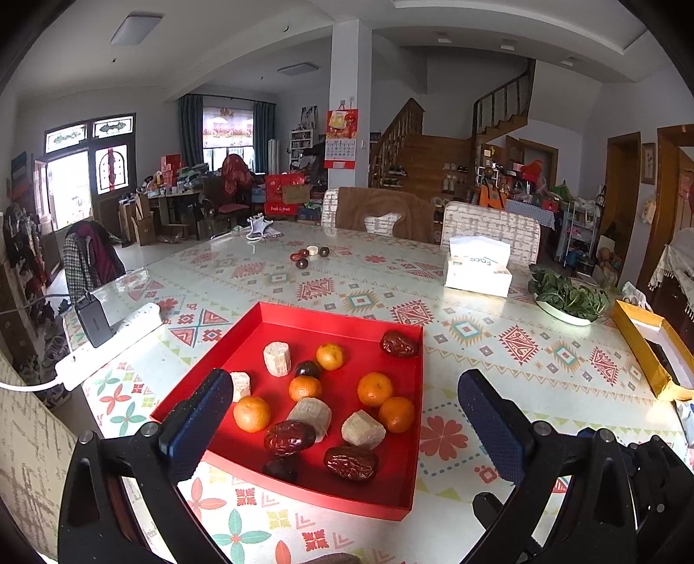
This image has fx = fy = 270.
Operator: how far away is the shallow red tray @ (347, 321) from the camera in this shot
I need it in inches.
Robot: 14.0 in
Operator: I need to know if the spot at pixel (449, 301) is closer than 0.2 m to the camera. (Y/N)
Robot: N
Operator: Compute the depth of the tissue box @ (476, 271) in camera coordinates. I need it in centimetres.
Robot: 48.3 cm
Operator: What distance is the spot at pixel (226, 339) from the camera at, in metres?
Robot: 0.305 m
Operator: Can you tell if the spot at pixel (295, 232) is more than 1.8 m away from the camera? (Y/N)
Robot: N
